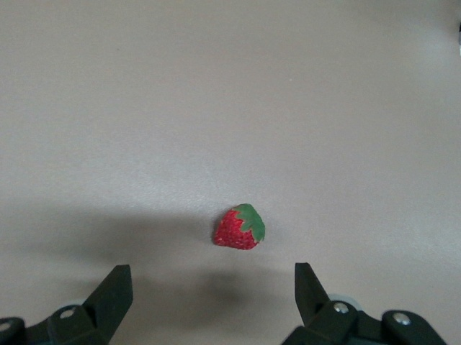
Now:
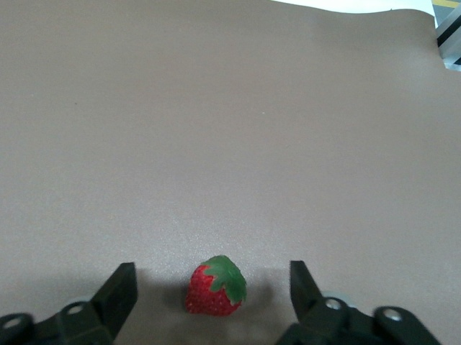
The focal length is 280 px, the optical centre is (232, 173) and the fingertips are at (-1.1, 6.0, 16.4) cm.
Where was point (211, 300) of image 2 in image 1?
[239, 238]
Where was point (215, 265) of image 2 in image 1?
[244, 211]
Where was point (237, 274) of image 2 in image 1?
[260, 220]
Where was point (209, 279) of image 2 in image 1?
[239, 222]
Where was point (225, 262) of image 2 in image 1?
[251, 210]
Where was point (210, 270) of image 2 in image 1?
[240, 215]
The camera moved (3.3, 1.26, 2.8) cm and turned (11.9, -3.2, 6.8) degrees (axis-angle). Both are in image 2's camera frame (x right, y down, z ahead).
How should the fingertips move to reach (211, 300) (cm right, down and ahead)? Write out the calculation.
Match in image 1: (239, 238)
Lens distortion: small
Without the rotation = (239, 238) rotated by (-11.9, 3.2, -6.8) degrees = (268, 301)
Disparity in x = 268 − 211 = 57 px
Pixels from centre = 268 − 232 = 36 px
Depth = (focal length × move right − pixels from centre × move ahead) ÷ disparity = (280 × 3.3 − 36 × 2.8) ÷ 57 = (924 − 100.8) ÷ 57 = 823.2 ÷ 57 = 14.4 cm
Right of the camera = (x − centre x) × depth ÷ focal length = (211 − 232) × 14.4 ÷ 280 = -1.1 cm
Down from the camera = (y − centre y) × depth ÷ focal length = (300 − 173) × 14.4 ÷ 280 = 6.5 cm
From the fingertips = (right, down, depth) − fingertips = (-1.1, 6.5, 14.4) − (-1.1, 6.0, 16.4) = (0.0, 0.5, -2.0) cm
Would the fingertips close on that exact spot? yes
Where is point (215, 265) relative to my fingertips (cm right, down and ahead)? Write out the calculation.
Match in image 1: (244, 211)
Lens distortion: small
Without the rotation = (244, 211) rotated by (-11.9, 3.2, -6.8) degrees = (269, 270)
Disparity in x = 269 − 215 = 54 px
Pixels from centre = 269 − 232 = 37 px
Depth = (focal length × move right − pixels from centre × move ahead) ÷ disparity = (280 × 3.3 − 37 × 2.8) ÷ 54 = (924 − 103.6) ÷ 54 = 820.4 ÷ 54 = 15.2 cm
Right of the camera = (x − centre x) × depth ÷ focal length = (215 − 232) × 15.2 ÷ 280 = -0.9 cm
Down from the camera = (y − centre y) × depth ÷ focal length = (265 − 173) × 15.2 ÷ 280 = 5.0 cm
From the fingertips = (right, down, depth) − fingertips = (-0.9, 5.0, 15.2) − (-1.1, 6.0, 16.4) = (0.2, -1.0, -1.2) cm
Would the fingertips close on that exact spot? maybe
